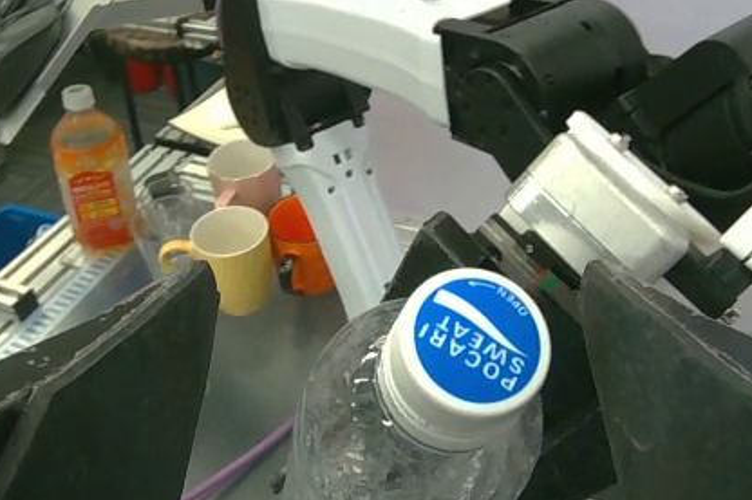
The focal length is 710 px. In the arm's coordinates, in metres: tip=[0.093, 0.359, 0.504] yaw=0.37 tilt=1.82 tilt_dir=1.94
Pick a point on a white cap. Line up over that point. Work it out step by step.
White cap: at (469, 343)
Going straight down, the gripper lands at: (392, 348)
Gap right in the picture ≈ 0.014 m
Gap up in the picture ≈ -0.022 m
Picture right, in the arm's axes = (cos(yaw), sin(yaw)) = (cos(0.37), sin(0.37)) = (0.932, 0.362)
Picture up, in the arm's axes = (-sin(yaw), cos(yaw)) = (-0.362, 0.932)
Move = gap right × picture right + gap up × picture up = 0.014 × (0.932, 0.362) + (-0.022) × (-0.362, 0.932) = (0.021, -0.015) m
Goal = tip + move = (0.093, 0.359) + (0.021, -0.015) = (0.114, 0.344) m
Length of the move = √(0.021² + (-0.015)²) = 0.026 m
Lined up before moving (within 0.02 m)? 0.026 ≥ 0.02, so no
